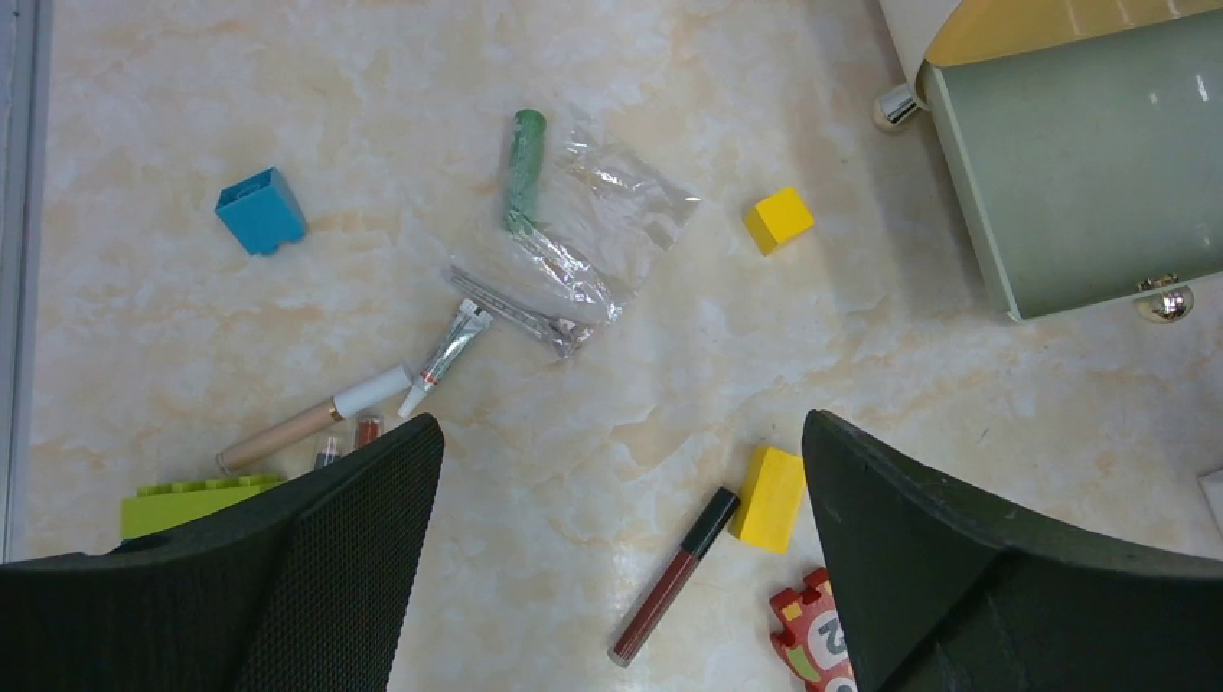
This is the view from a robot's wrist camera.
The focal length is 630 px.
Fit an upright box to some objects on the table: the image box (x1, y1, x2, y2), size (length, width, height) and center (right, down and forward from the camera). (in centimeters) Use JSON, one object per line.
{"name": "blue toy block", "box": [215, 167, 307, 255], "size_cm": [4.0, 3.5, 3.2], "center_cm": [-18.5, -7.2, 33.4]}
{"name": "yellow block", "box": [744, 187, 815, 255], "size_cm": [2.8, 2.5, 2.6], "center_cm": [9.2, -6.8, 34.7]}

